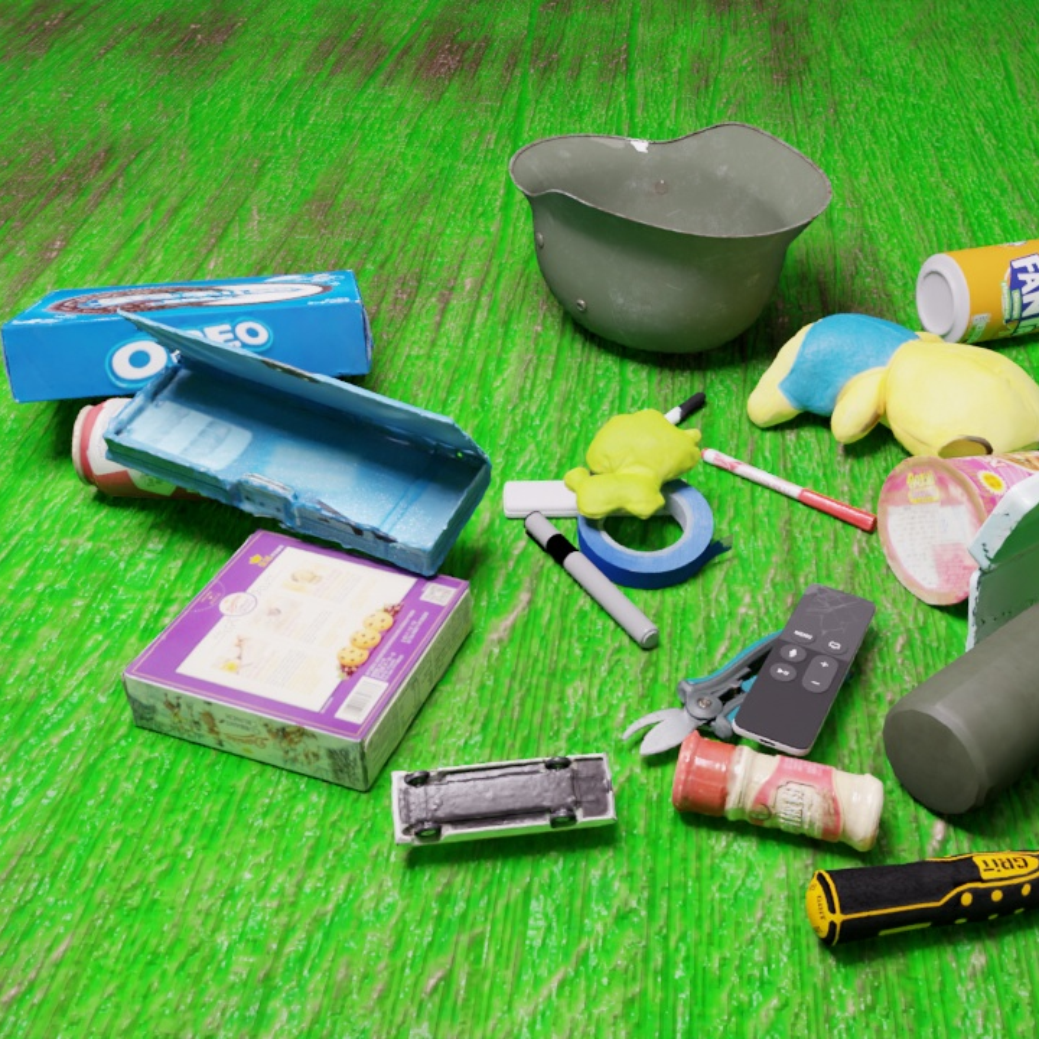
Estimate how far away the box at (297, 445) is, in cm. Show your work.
Edge pixels: (134, 395), (474, 508)
Actual size ≈ 21.7 cm
Size in the image = √((474 - 134)² + (508 - 395)²) = 358 px
Focal length ≈ 1320 px
Depth = focal length × actual size / size in the image = 1320 × 21.7 / 358 = 80.0 cm
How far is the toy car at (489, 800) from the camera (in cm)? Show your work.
Edge pixels: (392, 811), (614, 790)
Actual size ≈ 11.5 cm
Size in the image = √((614 - 392)² + (811 - 790)²) = 223 px
Depth = focal length × actual size / size in the image = 1320 × 11.5 / 223 = 68.1 cm
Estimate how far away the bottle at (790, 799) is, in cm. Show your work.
Edge pixels: (674, 770), (881, 816)
Actual size ≈ 11.2 cm
Size in the image = √((881 - 674)² + (816 - 770)²) = 212 px
Depth = focal length × actual size / size in the image = 1320 × 11.2 / 212 = 69.7 cm
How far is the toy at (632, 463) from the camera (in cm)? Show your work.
Edge pixels: (568, 471), (688, 470)
Actual size ≈ 8.0 cm
Size in the image = √((688 - 568)² + (471 - 470)²) = 120 px
Depth = focal length × actual size / size in the image = 1320 × 8.0 / 120 = 88.0 cm
